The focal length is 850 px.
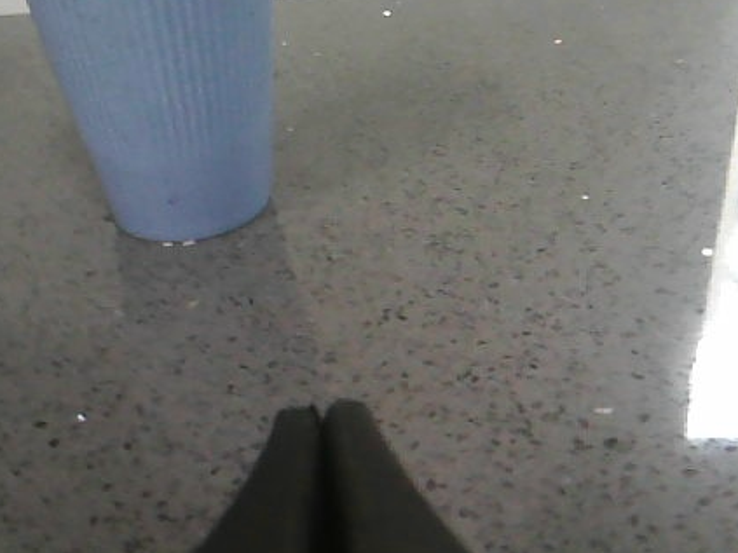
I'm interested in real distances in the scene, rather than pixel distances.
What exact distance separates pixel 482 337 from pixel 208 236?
103mm

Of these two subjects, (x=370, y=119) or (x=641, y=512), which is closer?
(x=641, y=512)

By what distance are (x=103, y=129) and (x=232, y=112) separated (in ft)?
0.129

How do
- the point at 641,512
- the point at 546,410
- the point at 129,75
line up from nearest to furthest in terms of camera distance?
the point at 641,512
the point at 546,410
the point at 129,75

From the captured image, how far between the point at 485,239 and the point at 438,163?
0.192ft

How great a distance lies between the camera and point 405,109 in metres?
0.369

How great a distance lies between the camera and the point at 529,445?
0.649 feet

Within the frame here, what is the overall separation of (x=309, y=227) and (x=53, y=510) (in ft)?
0.422

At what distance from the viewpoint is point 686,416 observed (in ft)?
0.665

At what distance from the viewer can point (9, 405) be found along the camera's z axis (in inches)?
8.61

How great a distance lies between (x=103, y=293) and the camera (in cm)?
25.9

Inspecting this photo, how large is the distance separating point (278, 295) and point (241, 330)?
1.9 cm

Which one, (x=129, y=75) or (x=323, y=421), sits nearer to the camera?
(x=323, y=421)

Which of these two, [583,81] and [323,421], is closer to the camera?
[323,421]

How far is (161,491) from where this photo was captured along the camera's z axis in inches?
7.56

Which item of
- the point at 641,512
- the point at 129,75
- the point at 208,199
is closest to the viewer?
the point at 641,512

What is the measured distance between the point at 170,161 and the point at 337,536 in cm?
19.8

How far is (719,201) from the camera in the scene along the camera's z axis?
28.5 cm

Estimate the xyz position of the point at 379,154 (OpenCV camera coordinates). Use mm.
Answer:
(4, -48, 332)

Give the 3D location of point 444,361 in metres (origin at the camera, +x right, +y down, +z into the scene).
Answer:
(0.019, 0.022, 0.224)

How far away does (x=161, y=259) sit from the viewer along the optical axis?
27.4 centimetres

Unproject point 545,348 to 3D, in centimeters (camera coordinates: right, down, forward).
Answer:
(4.6, 1.9, 22.7)

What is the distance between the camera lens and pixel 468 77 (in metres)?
0.397
